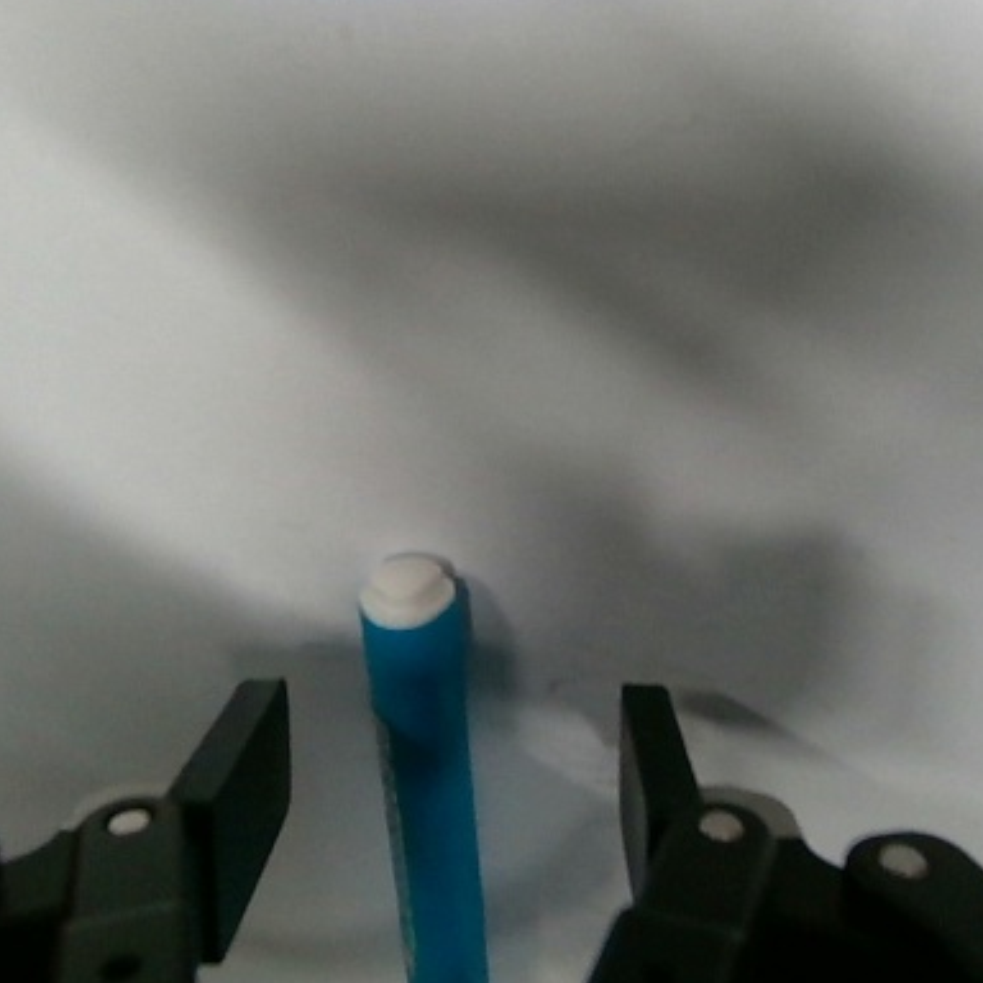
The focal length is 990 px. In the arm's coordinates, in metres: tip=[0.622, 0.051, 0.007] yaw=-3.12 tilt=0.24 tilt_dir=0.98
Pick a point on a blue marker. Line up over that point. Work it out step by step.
Blue marker: at (413, 605)
Where the gripper would land: (460, 738)
Error right in the picture ≈ -0.006 m
Error up in the picture ≈ 0.026 m
Picture right, in the arm's axes = (cos(yaw), sin(yaw)) = (cos(-3.12), sin(-3.12)) = (-1.000, -0.022)
Picture up, in the arm's axes = (-sin(yaw), cos(yaw)) = (0.022, -1.000)
Move = error right · picture right + error up · picture up = -0.006 · (-1.000, -0.022) + 0.026 · (0.022, -1.000) = (0.007, -0.026) m
New position = tip + move = (0.622, 0.051) + (0.007, -0.026) = (0.629, 0.025) m
Distance to move = √(0.007² + (-0.026)²) = 0.027 m
Lined up to begin with (within 0.02 m)? 0.027 ≥ 0.02, so no
